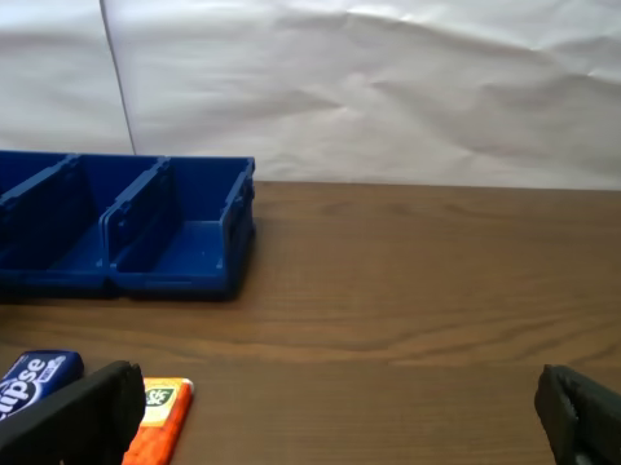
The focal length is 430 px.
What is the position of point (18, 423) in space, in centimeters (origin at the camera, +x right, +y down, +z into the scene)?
(-4.4, 2.9, 6.8)

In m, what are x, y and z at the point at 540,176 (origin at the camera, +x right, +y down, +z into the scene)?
(0.333, -0.082, 0.588)

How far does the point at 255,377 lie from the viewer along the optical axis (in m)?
0.311

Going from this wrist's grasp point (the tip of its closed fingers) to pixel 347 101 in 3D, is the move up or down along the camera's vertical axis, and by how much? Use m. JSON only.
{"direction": "up", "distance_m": 0.200}

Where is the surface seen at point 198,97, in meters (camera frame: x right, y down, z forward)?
(-0.142, -0.173, 0.556)

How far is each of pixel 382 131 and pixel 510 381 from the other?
36.2 centimetres

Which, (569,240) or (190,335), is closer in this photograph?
(190,335)

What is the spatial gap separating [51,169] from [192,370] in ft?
0.856

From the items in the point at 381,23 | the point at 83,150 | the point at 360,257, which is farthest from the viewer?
the point at 83,150

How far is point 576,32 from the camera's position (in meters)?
0.493

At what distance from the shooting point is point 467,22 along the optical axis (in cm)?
49.1

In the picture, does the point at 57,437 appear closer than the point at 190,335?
Yes

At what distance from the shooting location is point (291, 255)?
17.85 inches

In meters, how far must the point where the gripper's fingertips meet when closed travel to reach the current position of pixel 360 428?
0.200

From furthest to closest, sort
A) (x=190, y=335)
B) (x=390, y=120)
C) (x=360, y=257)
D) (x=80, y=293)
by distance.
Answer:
(x=390, y=120), (x=360, y=257), (x=80, y=293), (x=190, y=335)

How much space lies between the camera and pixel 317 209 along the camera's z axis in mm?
545

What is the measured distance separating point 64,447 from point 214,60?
0.526 meters

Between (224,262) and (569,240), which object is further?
(569,240)

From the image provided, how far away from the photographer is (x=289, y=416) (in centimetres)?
28.1

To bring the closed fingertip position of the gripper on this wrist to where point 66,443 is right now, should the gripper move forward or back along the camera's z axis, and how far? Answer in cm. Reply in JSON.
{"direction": "back", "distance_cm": 2.5}

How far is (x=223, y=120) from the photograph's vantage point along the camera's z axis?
1.868 ft

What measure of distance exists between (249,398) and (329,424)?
0.059 metres

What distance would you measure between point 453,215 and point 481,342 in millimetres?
232

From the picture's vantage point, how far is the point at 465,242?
0.477 m

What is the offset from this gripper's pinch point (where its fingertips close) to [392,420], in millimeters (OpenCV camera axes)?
(46, 94, 178)

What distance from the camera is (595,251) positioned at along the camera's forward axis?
0.459m

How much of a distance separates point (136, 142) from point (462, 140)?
17.42 inches
